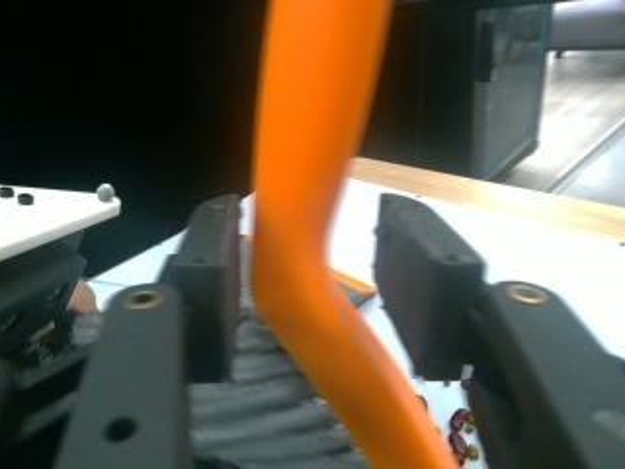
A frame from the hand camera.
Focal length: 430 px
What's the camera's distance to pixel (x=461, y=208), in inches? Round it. 19
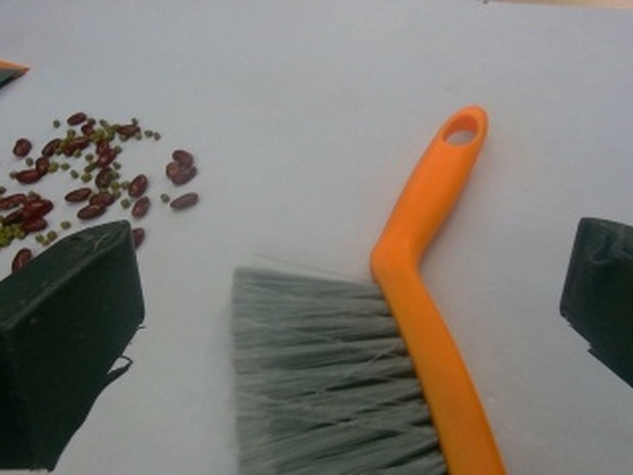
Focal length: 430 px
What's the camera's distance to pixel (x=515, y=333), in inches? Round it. 6
